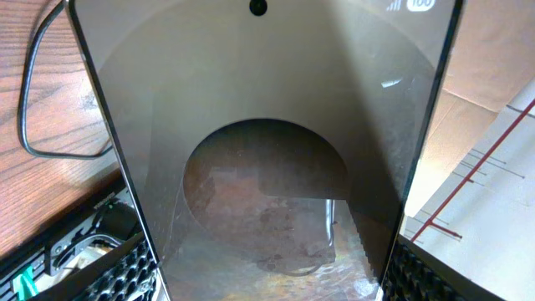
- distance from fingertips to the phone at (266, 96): 5.6 centimeters
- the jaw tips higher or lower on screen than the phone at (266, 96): lower
